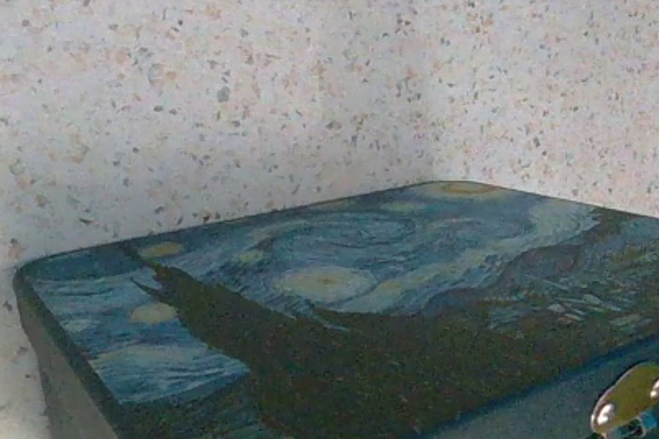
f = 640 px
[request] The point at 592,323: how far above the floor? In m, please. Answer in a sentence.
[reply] Its height is 0.119 metres.
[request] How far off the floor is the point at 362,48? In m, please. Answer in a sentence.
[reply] Its height is 0.000 metres.
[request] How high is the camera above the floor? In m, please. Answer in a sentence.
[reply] The camera is at 0.188 metres.
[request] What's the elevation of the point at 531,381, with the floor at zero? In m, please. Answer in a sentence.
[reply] Its height is 0.127 metres.
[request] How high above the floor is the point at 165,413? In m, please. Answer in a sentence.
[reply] Its height is 0.102 metres.
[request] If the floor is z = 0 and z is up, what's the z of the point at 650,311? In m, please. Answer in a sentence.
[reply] It's 0.122 metres up.
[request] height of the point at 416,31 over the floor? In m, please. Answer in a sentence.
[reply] It's 0.000 metres up.
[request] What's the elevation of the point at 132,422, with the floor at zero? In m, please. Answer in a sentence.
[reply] It's 0.100 metres up.
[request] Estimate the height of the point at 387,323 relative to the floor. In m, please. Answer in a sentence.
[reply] Its height is 0.096 metres.
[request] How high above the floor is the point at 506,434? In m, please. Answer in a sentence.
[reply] It's 0.128 metres up.
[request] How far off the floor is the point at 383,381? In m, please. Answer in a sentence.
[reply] It's 0.113 metres up.
